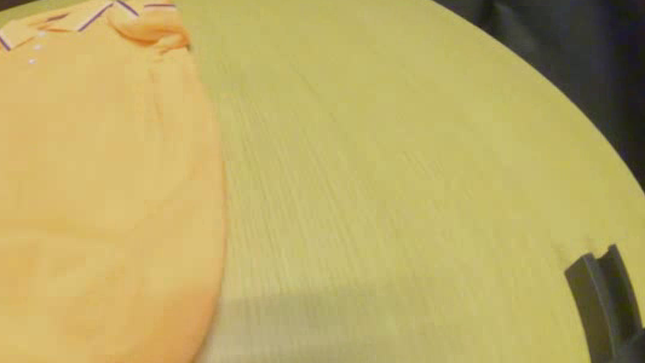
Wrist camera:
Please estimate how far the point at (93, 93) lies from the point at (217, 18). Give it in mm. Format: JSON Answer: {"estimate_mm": 206}
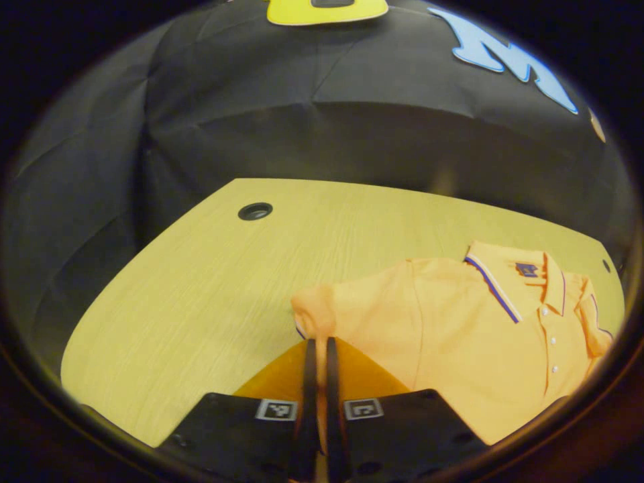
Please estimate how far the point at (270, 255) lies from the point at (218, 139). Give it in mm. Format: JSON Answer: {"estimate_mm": 464}
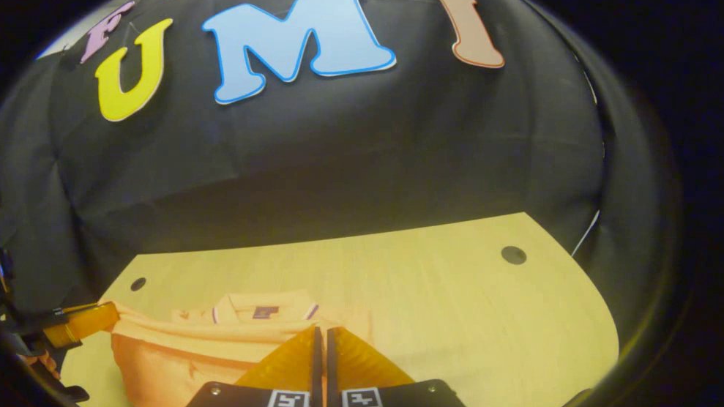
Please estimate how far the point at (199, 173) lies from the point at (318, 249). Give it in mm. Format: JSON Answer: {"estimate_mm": 309}
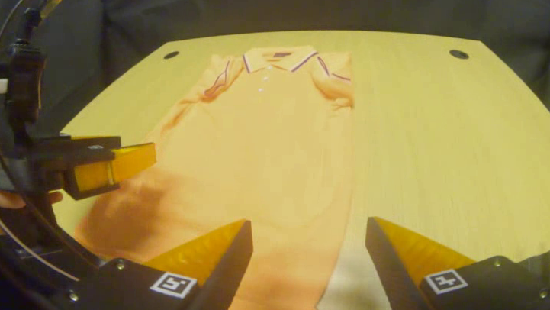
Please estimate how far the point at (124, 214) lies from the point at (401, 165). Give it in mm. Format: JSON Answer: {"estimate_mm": 360}
